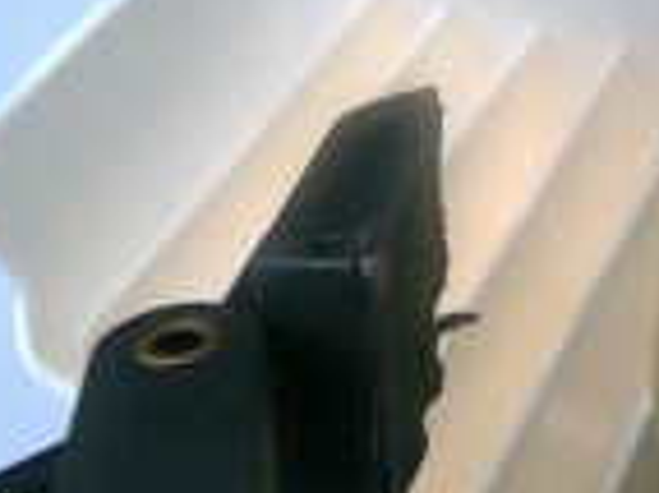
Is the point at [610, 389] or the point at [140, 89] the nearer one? point at [610, 389]
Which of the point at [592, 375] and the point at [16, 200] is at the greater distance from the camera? point at [16, 200]
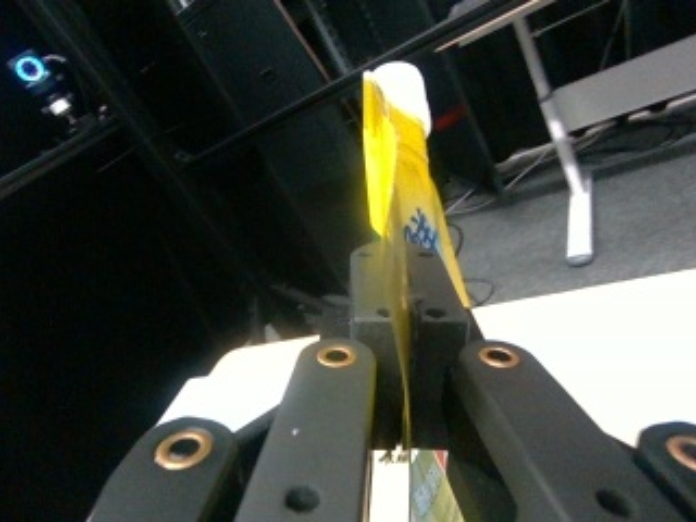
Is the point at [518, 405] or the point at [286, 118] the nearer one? point at [518, 405]
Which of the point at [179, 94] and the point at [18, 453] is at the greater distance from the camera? point at [179, 94]
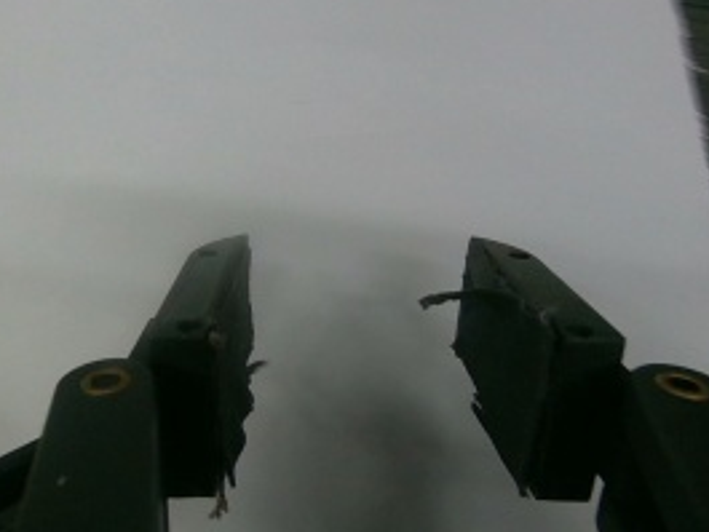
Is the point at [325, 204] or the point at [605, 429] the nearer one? point at [605, 429]
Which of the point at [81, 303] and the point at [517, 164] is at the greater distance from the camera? point at [517, 164]
